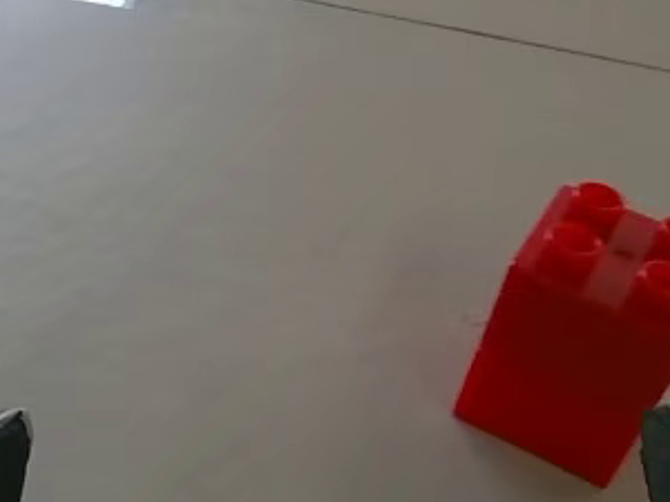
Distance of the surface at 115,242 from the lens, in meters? 0.192
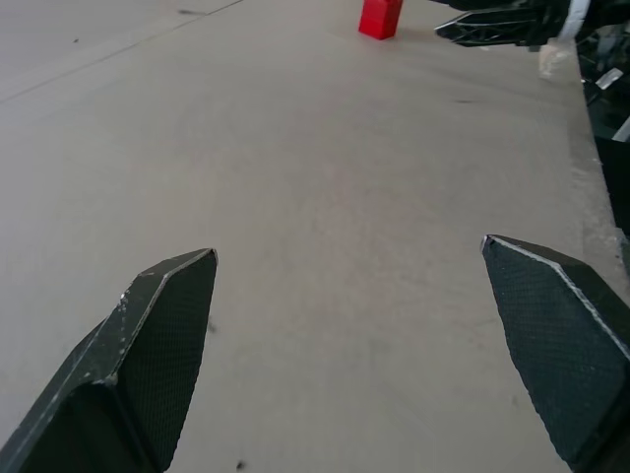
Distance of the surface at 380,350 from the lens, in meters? 0.159
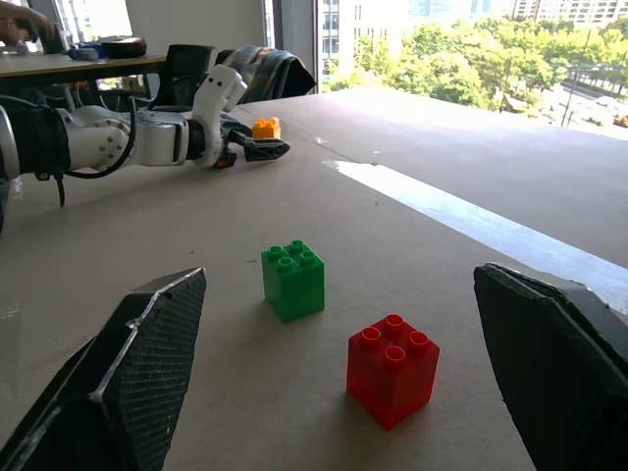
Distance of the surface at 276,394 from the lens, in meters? 0.207
